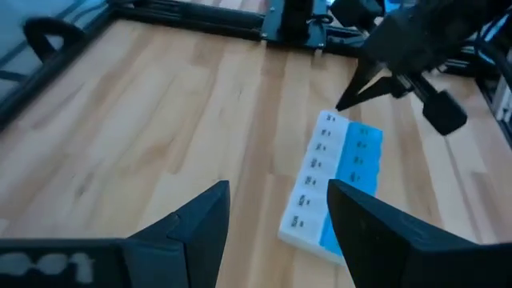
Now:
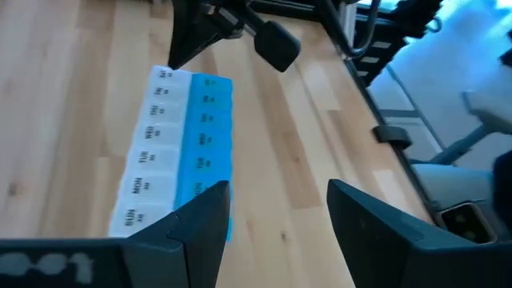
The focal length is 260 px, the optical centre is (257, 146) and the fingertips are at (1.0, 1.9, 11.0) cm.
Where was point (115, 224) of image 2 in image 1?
[283, 225]
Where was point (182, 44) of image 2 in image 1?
[351, 96]
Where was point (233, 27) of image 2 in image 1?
[404, 90]
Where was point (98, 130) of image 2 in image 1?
[270, 152]
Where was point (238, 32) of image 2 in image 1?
[406, 93]
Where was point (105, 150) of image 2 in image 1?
[272, 167]
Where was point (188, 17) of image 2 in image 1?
[365, 76]
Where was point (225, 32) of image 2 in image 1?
[396, 93]
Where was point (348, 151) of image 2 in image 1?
[488, 214]
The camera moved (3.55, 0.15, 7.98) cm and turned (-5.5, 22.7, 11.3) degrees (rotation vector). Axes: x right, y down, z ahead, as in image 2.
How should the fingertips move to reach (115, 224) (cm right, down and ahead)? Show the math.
Match in image 1: (283, 225)
Lens distortion: small
Corrected for the turn = (283, 225) rotated by (5.5, -22.7, -11.3) degrees = (192, 204)
Parallax in x = 192 − 115 = 77 px
Pixels from centre = 192 − 257 = -65 px
Depth = (focal length × move right − pixels from centre × move ahead) ÷ parallax = (260 × 3.55 − (-65) × 7.98) ÷ 77 = (923 − (-518.7)) ÷ 77 = 1441.7 ÷ 77 = 18.7 cm
Right of the camera ≈ -10.4 cm
Down from the camera ≈ 5.7 cm
From the fingertips = (right, down, depth) − fingertips = (-10.4, 5.7, 18.7) − (1.0, 1.9, 11.0) = (-11.4, 3.8, 7.7) cm
Would closing now pinch that exact spot? no
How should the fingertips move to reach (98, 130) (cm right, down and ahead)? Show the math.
Match in image 1: (270, 152)
Lens distortion: small
Corrected for the turn = (270, 152) rotated by (5.5, -22.7, -11.3) degrees = (162, 134)
Parallax in x = 162 − 98 = 64 px
Pixels from centre = 162 − 257 = -95 px
Depth = (focal length × move right − pixels from centre × move ahead) ÷ parallax = (260 × 3.55 − (-95) × 7.98) ÷ 64 = (923 − (-758.1)) ÷ 64 = 1681.1 ÷ 64 = 26.3 cm
Right of the camera ≈ -16.3 cm
Down from the camera ≈ -1.7 cm
From the fingertips = (right, down, depth) − fingertips = (-16.3, -1.7, 26.3) − (1.0, 1.9, 11.0) = (-17.3, -3.6, 15.3) cm
Would closing now pinch that exact spot? no
